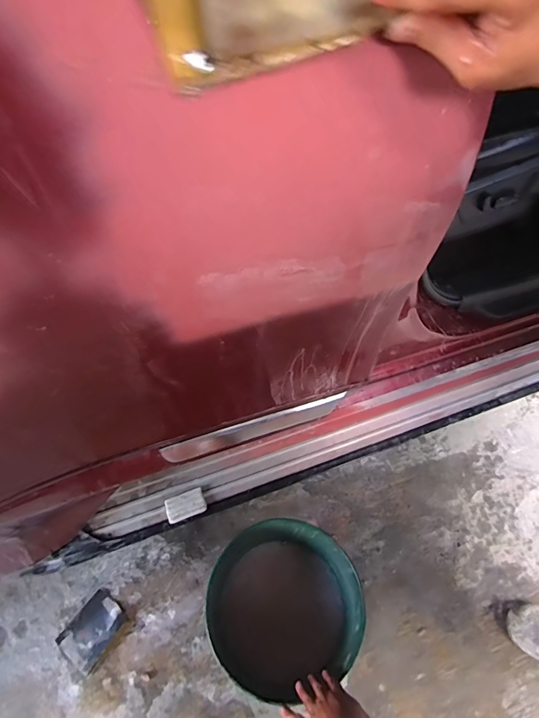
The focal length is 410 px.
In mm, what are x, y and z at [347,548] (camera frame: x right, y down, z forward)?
(217, 525, 1135)

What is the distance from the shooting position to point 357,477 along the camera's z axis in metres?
1.24

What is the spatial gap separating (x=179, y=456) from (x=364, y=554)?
0.77 m

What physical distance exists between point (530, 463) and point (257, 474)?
95.3 cm

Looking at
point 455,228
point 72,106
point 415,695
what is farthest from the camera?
point 415,695

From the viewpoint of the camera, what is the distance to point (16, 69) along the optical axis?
0.713 feet

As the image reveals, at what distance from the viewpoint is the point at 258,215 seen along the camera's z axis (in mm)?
354

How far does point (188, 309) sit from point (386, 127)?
225 mm

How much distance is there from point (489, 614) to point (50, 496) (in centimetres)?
110.9

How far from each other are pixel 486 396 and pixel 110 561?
1066mm

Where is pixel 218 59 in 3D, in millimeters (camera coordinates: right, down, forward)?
(-30, -175, 240)

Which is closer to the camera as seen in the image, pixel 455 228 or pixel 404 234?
pixel 404 234

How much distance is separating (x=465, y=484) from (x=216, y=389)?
1.04m

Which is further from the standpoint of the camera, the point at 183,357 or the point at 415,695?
the point at 415,695

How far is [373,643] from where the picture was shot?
101.4 cm

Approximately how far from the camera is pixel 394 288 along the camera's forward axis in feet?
1.59

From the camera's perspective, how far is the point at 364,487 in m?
1.23

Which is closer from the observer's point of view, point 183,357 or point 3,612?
point 183,357

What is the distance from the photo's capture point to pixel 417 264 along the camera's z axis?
468 millimetres

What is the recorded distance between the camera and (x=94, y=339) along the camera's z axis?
1.199 feet

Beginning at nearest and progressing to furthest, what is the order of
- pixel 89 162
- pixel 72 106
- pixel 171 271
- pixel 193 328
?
1. pixel 72 106
2. pixel 89 162
3. pixel 171 271
4. pixel 193 328

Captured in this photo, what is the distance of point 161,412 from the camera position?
531 mm

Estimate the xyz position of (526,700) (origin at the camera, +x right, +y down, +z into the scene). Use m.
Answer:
(0.607, 0.805, 0.969)
